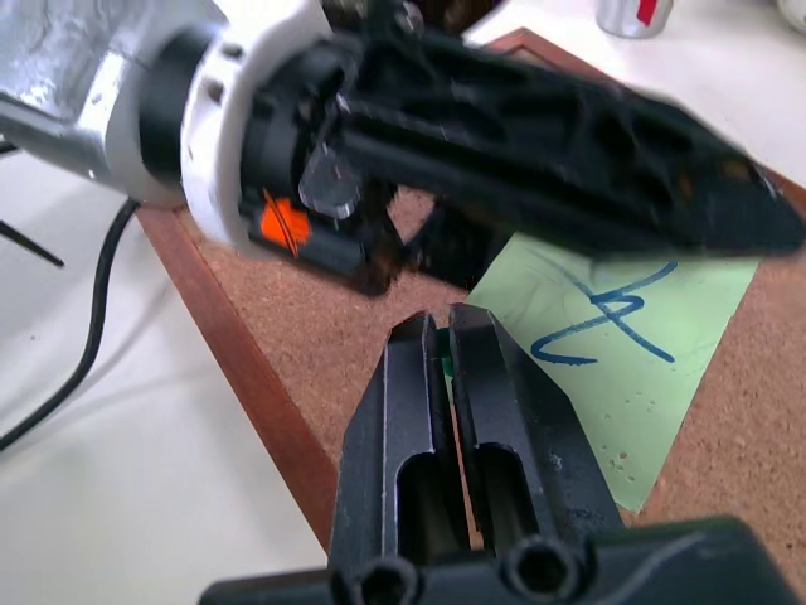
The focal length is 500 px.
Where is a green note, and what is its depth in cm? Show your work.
Pixel: (625, 337)
Edges: (479, 284), (695, 387)
Size in pixels = sqrt((695 - 479)**2 + (387 - 284)**2) = 239 px
Real size ~ 4.8 cm
Distance = focal length * real size / size in pixels = 500 * 4.8 / 239 = 10.0 cm
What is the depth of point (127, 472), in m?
0.196
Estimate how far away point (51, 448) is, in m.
0.201
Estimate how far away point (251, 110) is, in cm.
9.9
